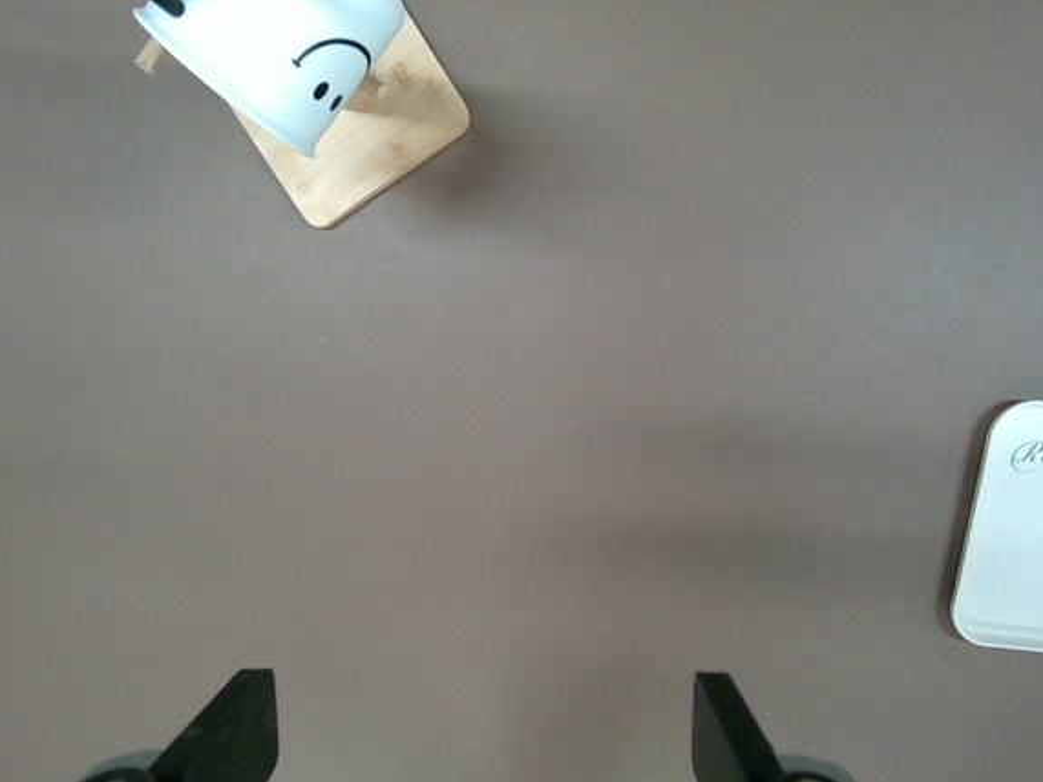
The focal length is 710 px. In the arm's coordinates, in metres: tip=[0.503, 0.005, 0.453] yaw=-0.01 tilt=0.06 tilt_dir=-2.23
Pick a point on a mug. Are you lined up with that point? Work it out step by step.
Mug: pixel (287, 59)
Where the gripper would land: (538, 441)
Gap right in the picture ≈ -0.103 m
Gap up in the picture ≈ 0.217 m
Picture right, in the arm's axes = (cos(yaw), sin(yaw)) = (cos(-0.01), sin(-0.01)) = (1.000, -0.010)
Picture up, in the arm's axes = (-sin(yaw), cos(yaw)) = (0.010, 1.000)
Move = gap right × picture right + gap up × picture up = -0.103 × (1.000, -0.010) + 0.217 × (0.010, 1.000) = (-0.101, 0.218) m
New position = tip + move = (0.503, 0.005) + (-0.101, 0.218) = (0.402, 0.223) m
Distance to move = √((-0.101)² + 0.218²) = 0.240 m
Lined up (within 0.02 m)? 0.240 ≥ 0.02, so no
